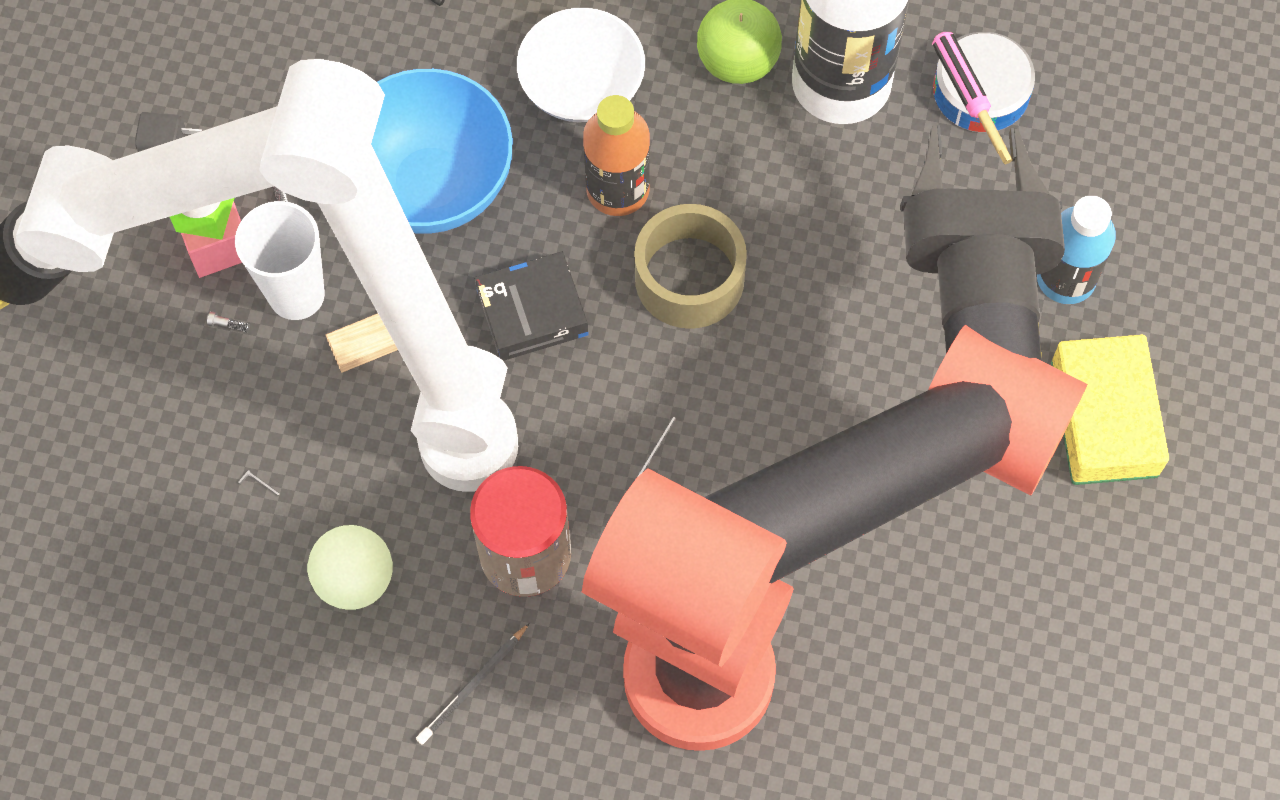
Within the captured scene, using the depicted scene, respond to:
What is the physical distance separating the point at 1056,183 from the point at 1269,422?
10.78 inches

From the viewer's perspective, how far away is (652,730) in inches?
69.17

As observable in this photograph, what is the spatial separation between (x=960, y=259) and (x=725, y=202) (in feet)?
1.079

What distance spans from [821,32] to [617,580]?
25.07 inches

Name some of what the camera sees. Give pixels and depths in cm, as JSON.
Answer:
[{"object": "cup", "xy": [281, 250], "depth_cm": 188.8}]

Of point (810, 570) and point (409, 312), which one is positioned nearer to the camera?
point (409, 312)

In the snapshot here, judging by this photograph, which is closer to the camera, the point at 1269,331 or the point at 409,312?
the point at 409,312

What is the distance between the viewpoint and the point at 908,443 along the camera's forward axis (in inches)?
60.31

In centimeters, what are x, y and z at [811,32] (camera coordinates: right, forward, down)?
(14.2, 186.7, -30.3)

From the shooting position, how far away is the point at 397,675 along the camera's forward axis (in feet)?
5.881

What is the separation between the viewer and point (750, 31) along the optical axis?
1933 millimetres

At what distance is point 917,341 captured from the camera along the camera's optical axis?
6.225ft

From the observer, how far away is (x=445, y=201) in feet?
6.379

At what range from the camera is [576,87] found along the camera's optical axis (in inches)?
78.16

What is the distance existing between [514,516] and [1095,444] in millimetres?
474

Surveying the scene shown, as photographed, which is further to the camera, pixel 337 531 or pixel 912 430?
pixel 337 531

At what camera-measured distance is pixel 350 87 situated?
53.92 inches

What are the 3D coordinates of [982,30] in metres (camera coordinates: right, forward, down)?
(0.304, 2.009, -0.328)
